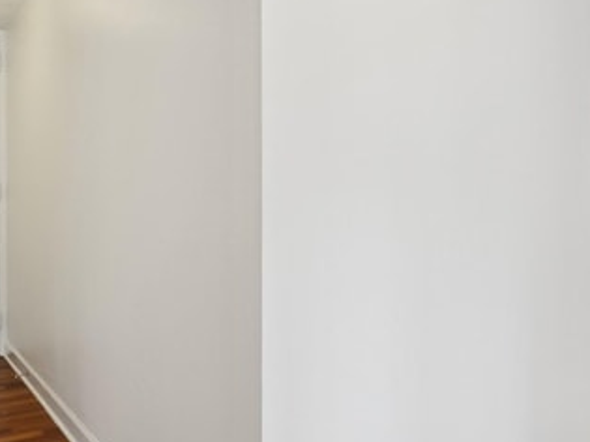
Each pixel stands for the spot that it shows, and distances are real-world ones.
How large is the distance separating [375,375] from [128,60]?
1439 mm

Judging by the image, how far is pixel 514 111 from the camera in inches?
79.9

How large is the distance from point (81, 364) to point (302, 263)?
176cm

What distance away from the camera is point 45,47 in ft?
11.1

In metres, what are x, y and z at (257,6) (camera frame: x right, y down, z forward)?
(-0.09, -0.51, 1.47)

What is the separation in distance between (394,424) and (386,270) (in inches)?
17.2

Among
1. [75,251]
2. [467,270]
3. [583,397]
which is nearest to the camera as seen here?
[467,270]

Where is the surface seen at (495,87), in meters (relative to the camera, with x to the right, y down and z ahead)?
(0.66, -0.44, 1.97)

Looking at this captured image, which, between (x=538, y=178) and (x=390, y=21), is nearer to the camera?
(x=390, y=21)

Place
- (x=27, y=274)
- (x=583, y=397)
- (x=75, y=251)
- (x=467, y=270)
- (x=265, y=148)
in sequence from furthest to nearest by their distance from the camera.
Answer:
(x=27, y=274) > (x=75, y=251) > (x=583, y=397) > (x=467, y=270) > (x=265, y=148)

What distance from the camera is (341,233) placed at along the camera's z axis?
160 centimetres

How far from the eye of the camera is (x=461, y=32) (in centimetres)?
187

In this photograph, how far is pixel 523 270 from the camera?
207 centimetres

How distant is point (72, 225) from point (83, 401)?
0.82 m

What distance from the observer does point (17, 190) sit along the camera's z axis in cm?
413

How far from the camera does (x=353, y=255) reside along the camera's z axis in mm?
1626

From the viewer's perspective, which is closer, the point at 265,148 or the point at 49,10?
the point at 265,148

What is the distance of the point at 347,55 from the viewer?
1.61 meters

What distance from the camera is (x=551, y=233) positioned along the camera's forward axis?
2.16 m

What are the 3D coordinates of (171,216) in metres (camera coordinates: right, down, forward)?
(-0.38, -0.01, 1.94)

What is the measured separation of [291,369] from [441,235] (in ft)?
2.07

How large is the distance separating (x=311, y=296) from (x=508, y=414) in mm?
940

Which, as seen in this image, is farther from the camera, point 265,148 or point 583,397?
point 583,397
